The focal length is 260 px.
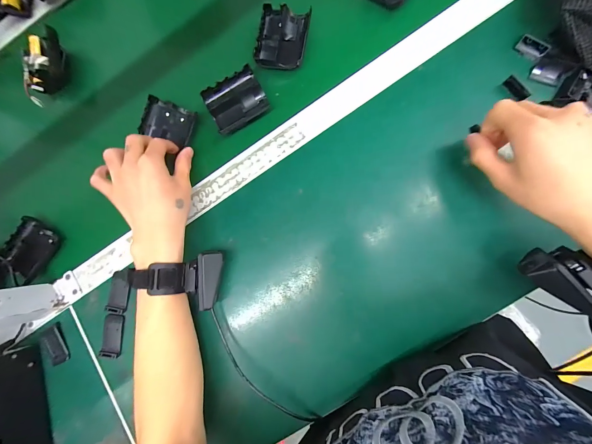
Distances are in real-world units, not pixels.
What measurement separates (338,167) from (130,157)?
254 millimetres

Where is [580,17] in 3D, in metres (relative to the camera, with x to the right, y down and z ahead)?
(0.297, -0.214, 0.273)

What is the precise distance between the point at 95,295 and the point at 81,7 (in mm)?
572

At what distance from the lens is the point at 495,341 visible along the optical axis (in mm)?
275

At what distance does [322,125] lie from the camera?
0.35 meters

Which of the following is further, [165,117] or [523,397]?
[165,117]

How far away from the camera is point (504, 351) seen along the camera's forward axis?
10.28 inches

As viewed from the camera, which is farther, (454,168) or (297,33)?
(297,33)

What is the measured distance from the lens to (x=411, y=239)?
13.50 inches

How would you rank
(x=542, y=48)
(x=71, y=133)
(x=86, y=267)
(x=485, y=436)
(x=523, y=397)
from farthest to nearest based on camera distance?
1. (x=71, y=133)
2. (x=86, y=267)
3. (x=542, y=48)
4. (x=523, y=397)
5. (x=485, y=436)

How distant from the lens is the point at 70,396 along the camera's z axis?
14.24 inches

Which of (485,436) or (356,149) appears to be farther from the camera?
(356,149)

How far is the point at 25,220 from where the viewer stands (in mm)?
372

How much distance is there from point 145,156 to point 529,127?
0.37 m

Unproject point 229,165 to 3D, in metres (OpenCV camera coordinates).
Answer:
(-0.093, -0.079, 0.365)

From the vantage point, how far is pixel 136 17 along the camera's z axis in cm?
64.5

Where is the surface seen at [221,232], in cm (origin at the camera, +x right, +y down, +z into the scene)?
(-10.0, 1.4, 35.2)

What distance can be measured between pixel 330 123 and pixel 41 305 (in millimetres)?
464

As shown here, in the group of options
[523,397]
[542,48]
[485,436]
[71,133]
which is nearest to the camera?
[485,436]

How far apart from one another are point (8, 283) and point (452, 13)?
28.21 inches

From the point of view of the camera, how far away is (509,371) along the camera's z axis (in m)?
0.21

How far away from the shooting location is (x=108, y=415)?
0.35 m

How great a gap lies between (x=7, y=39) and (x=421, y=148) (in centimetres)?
67.6
